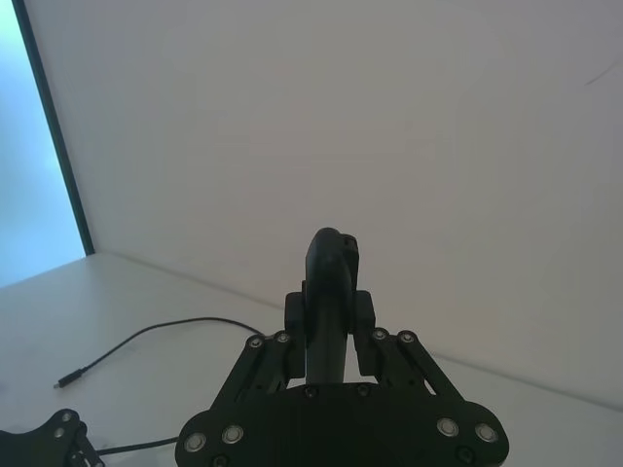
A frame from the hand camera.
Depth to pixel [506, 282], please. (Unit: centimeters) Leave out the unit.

46.1

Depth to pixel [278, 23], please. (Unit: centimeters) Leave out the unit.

50.0

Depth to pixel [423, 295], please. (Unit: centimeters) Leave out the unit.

52.9

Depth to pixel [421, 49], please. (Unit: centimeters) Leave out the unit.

42.1

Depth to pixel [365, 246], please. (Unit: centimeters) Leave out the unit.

55.0

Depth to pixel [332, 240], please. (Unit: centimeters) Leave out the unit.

15.9

